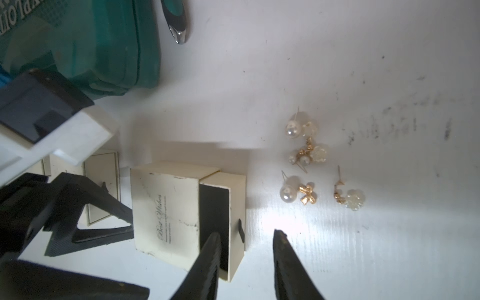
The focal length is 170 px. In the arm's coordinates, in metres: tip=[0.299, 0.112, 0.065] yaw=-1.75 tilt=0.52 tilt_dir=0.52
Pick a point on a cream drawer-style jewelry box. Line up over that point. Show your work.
Cream drawer-style jewelry box: pixel (187, 199)
Where the gripper would land: (264, 205)
Offset right in the image ≈ -0.049 m
Offset up in the image ≈ 0.013 m
Image right, in the arm's axes = (cos(yaw), sin(yaw)) = (cos(-1.75), sin(-1.75)) = (-0.178, -0.984)
Image up, in the arm's axes = (-sin(yaw), cos(yaw)) = (0.984, -0.178)
Move = offset right · image right + offset up · image up = -0.049 · (-0.178, -0.984) + 0.013 · (0.984, -0.178) = (0.022, 0.046) m
New position = tip + move = (0.299, 0.112) + (0.022, 0.046) = (0.321, 0.158) m
Distance to move = √(0.022² + 0.046²) = 0.051 m
Lined up before the move (within 0.02 m)? 0.051 ≥ 0.02, so no
